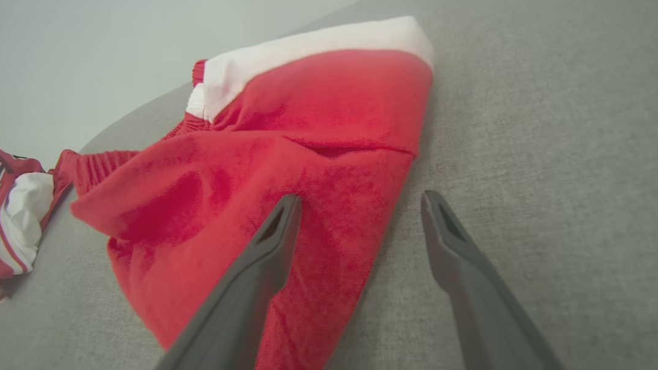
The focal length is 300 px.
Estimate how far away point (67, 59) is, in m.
0.600
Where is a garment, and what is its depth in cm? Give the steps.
Pixel: (308, 131)
Opposite edges: (134, 310), (430, 89)
Span in the image = √((430 − 134)² + (310 − 89)²) = 369 px
Real span ≈ 15.5 cm
Distance = focal length × real span / span in the image = 300 × 15.5 / 369 = 12.6 cm
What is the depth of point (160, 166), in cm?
12.3
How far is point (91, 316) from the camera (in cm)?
18.5
